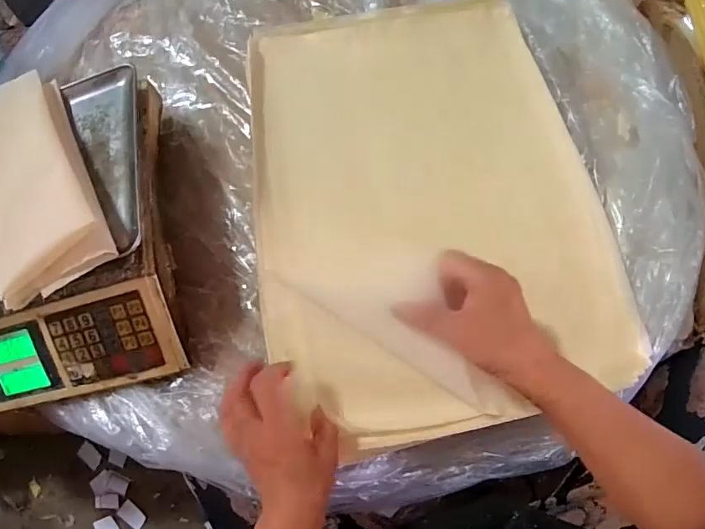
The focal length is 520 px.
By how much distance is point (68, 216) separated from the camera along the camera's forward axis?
366 millimetres

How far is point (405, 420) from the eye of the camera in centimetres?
43.6

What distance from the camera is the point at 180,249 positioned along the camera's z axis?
531 millimetres

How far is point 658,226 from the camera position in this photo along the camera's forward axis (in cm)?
47.9

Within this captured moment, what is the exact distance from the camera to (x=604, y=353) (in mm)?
419

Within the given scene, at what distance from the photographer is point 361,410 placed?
0.444 meters

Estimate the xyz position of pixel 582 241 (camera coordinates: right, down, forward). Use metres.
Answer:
(0.217, -0.023, 0.455)

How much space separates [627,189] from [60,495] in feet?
3.603

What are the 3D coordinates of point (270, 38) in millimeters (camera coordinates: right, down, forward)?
(-104, -274, 581)

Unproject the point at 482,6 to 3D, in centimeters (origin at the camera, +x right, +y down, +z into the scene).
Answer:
(15.9, -33.1, 58.4)

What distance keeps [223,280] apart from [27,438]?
0.723 metres

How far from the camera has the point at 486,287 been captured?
364 mm

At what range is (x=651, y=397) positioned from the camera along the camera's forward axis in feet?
1.625

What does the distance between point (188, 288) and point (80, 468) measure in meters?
0.625

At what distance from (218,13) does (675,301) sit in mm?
680

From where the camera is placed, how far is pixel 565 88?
1.885 ft

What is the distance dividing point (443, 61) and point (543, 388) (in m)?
0.394
